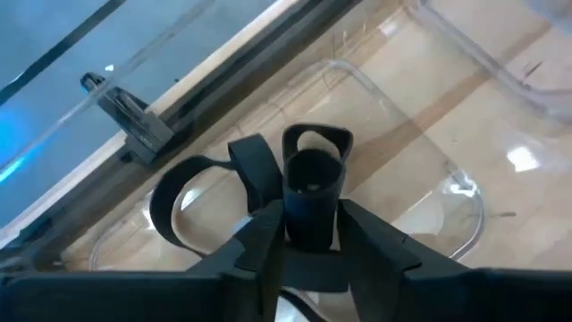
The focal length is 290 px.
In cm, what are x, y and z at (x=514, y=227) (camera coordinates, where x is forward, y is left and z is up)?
(15.4, -12.2, -3.4)

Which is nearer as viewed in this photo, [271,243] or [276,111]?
[271,243]

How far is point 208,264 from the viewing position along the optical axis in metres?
0.060

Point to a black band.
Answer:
(313, 183)

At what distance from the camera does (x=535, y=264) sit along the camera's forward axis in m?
0.149

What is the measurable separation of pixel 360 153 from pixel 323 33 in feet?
0.283

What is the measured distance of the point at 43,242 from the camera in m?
0.186

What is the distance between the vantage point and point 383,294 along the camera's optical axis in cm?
6.8

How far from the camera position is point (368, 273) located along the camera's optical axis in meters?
0.076

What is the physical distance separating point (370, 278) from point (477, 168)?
0.125 metres

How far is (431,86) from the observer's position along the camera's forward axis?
176mm

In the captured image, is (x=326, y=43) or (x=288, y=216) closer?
(x=288, y=216)

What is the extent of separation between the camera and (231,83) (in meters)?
0.187

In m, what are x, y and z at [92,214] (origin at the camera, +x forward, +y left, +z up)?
(0.194, 0.132, -0.034)

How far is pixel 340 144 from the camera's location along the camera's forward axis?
164 mm

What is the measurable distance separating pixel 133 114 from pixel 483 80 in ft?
0.693

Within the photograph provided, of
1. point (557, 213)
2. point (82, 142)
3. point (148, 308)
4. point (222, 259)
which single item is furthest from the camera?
point (82, 142)

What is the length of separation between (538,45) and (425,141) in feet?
0.286
